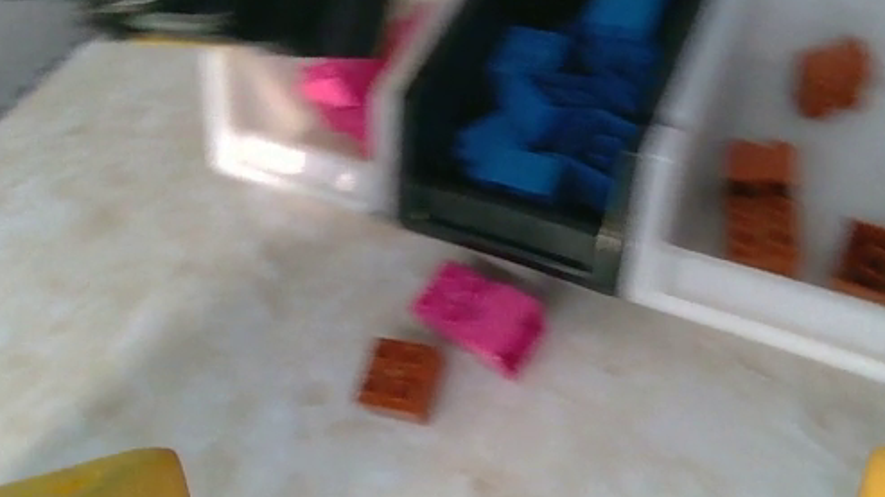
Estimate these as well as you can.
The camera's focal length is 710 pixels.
Horizontal side of the fingertips where the black tray at <487, 228> appears: left
Along the image's vertical axis, the black tray at <487, 228> is displaced from the loose pink brick at <480, 311> in this direction: up.
